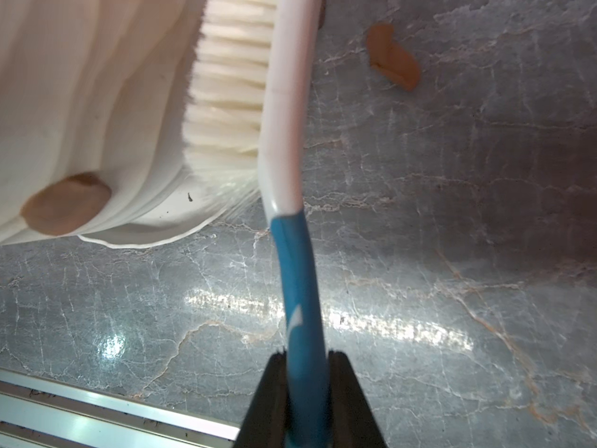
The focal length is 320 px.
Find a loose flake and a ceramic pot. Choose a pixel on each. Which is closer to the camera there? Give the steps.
Loose flake: pixel (392, 57), depth ≈ 19.2 cm
Ceramic pot: pixel (4, 60), depth ≈ 7.6 cm
Compare the depths: 7.6 < 19.2
Closer to the camera: ceramic pot
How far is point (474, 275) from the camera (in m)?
0.185
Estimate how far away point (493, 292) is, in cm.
18.3
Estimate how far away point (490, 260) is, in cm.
18.3
